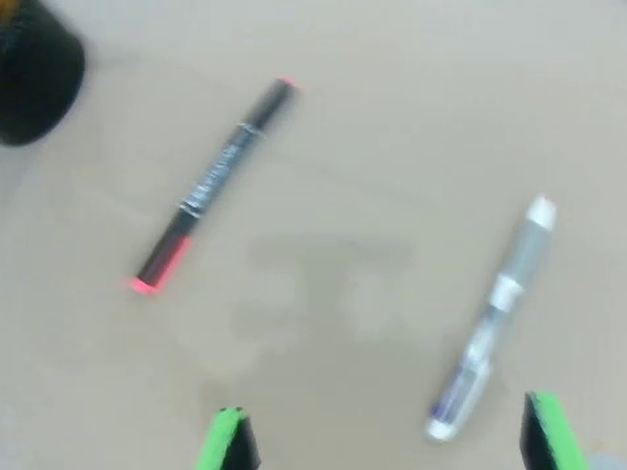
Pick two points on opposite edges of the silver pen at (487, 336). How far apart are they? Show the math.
Real size: about 14.6 cm
Edge pixels: (438, 440), (552, 203)
Size in pixels = sqrt((552 - 438)^2 + (440 - 203)^2) = 263 px
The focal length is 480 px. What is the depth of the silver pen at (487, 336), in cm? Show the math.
Distance from the camera = focal length * real size / size in pixels = 480 * 14.6 / 263 = 26.6 cm
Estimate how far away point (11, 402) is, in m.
0.216
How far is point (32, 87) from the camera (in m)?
0.177
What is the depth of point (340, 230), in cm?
24.0
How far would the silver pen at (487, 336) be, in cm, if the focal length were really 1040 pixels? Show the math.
Distance from the camera = focal length * real size / size in pixels = 1040 * 14.6 / 263 = 57.7 cm
